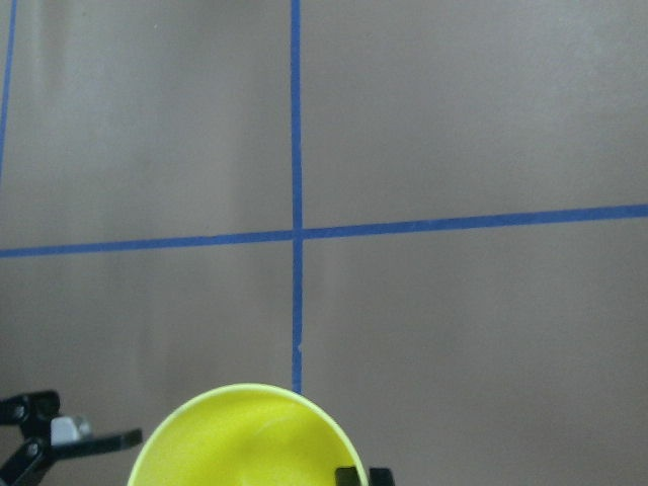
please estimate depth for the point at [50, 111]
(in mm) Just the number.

571

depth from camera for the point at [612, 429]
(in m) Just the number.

0.358

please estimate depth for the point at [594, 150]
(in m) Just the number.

0.393

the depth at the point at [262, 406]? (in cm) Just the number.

19.4

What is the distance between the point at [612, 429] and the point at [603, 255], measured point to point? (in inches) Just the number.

5.3

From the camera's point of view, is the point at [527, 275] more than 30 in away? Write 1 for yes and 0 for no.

0

